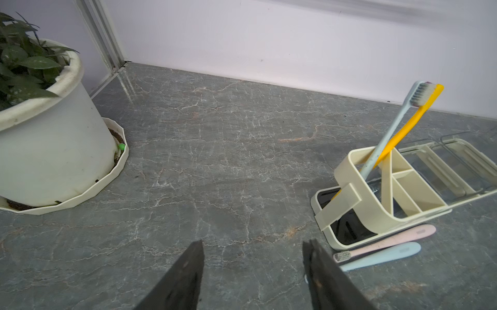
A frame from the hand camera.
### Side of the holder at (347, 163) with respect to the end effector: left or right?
Right.

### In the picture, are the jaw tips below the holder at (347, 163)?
Yes.

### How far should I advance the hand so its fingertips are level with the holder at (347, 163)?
About 107 millimetres.

